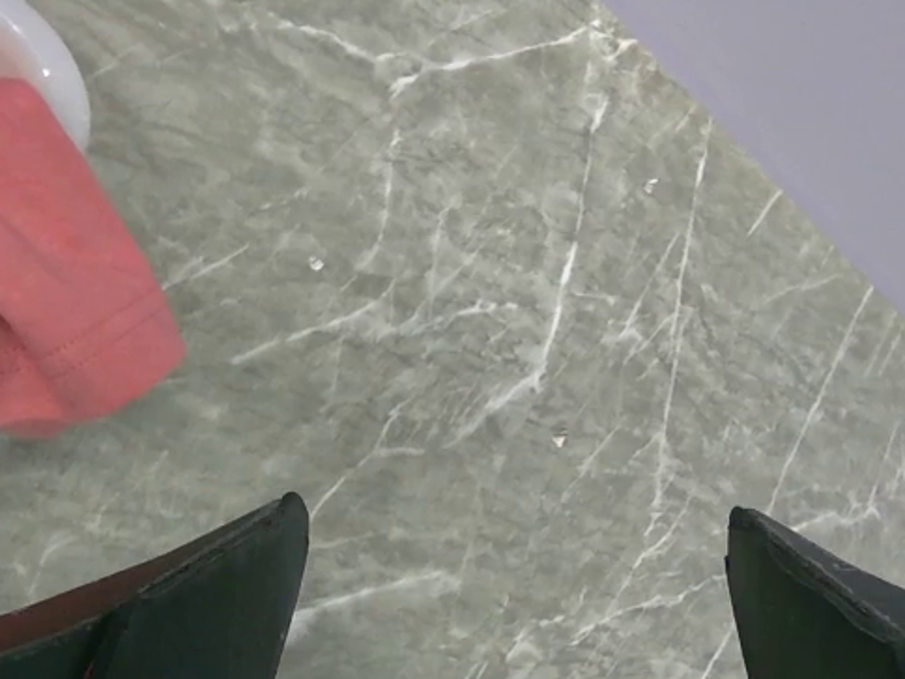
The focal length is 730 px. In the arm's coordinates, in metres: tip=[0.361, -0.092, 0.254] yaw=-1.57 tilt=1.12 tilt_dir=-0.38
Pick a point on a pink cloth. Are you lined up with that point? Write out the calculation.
Pink cloth: at (62, 326)
Where the gripper would land if lowered vertically: (216, 510)
Offset right in the picture ≈ -0.074 m
Offset up in the picture ≈ 0.051 m
Picture right, in the arm's axes = (cos(yaw), sin(yaw)) = (cos(-1.57), sin(-1.57)) = (0.001, -1.000)
Picture up, in the arm's axes = (-sin(yaw), cos(yaw)) = (1.000, 0.001)
Move = offset right × picture right + offset up × picture up = -0.074 × (0.001, -1.000) + 0.051 × (1.000, 0.001) = (0.051, 0.074) m
Goal = tip + move = (0.361, -0.092) + (0.051, 0.074) = (0.412, -0.018) m
Distance to move = √(0.051² + 0.074²) = 0.090 m
Lined up (within 0.02 m)? 0.090 ≥ 0.02, so no
